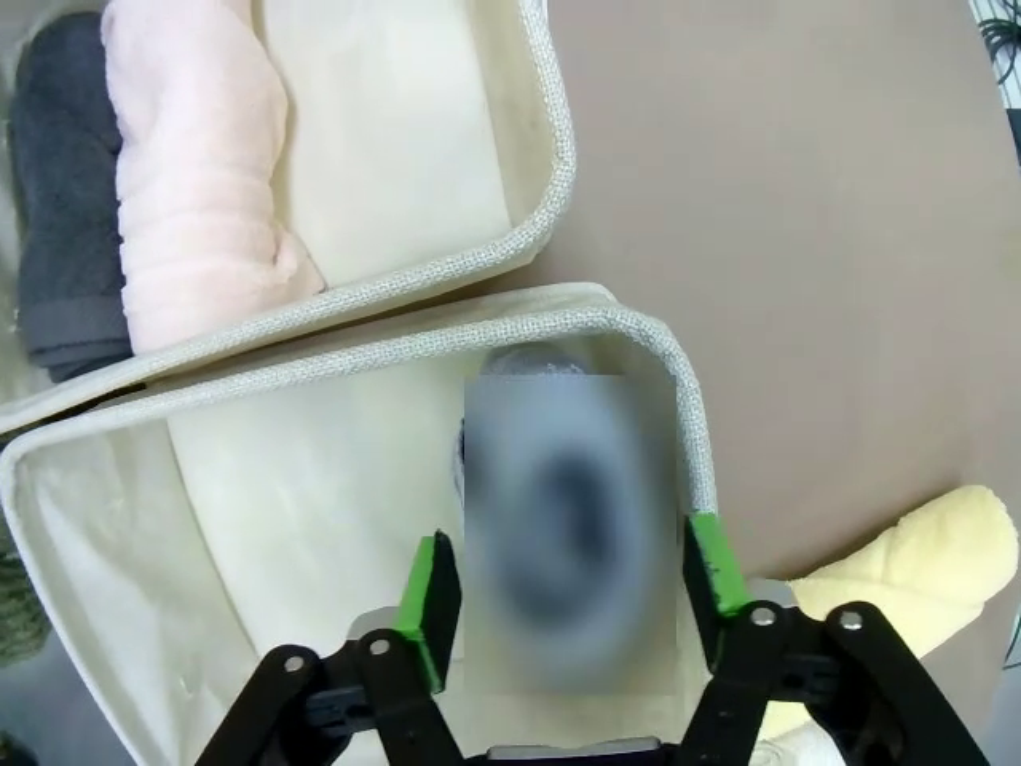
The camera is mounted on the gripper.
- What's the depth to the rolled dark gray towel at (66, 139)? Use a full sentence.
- From the viewpoint of this photo, the rolled dark gray towel at (66, 139) is 0.204 m away.
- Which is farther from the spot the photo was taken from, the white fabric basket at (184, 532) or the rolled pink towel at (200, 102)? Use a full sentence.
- Between the rolled pink towel at (200, 102) and the white fabric basket at (184, 532), the one that lies farther from the camera is the white fabric basket.
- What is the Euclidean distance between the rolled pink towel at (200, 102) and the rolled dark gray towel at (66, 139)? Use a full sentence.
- The real-world distance between the rolled pink towel at (200, 102) and the rolled dark gray towel at (66, 139) is approximately 0.084 m.
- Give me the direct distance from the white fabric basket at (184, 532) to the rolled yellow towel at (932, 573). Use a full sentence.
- The straight-line distance between the white fabric basket at (184, 532) and the rolled yellow towel at (932, 573) is 0.434 m.
